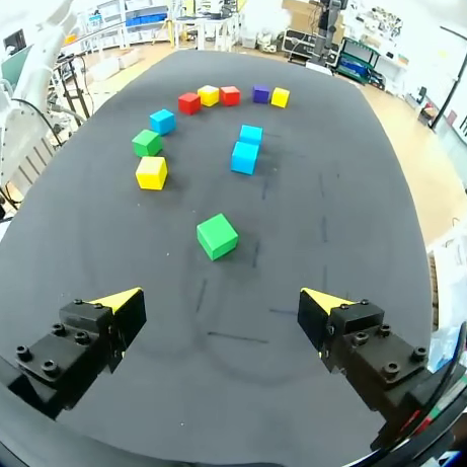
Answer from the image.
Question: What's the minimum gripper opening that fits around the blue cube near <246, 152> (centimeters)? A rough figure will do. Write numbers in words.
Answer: Three centimetres

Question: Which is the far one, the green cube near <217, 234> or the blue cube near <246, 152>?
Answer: The blue cube

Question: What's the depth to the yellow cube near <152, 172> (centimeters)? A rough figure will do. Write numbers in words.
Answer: Twenty-four centimetres

